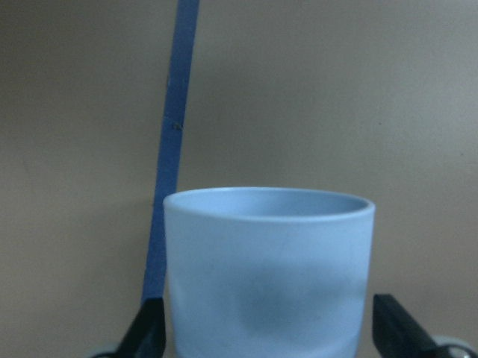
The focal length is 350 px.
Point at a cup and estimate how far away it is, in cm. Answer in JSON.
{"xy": [267, 262], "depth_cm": 13.0}
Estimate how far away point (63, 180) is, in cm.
15.8
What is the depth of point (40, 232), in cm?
15.7
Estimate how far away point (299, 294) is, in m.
0.135
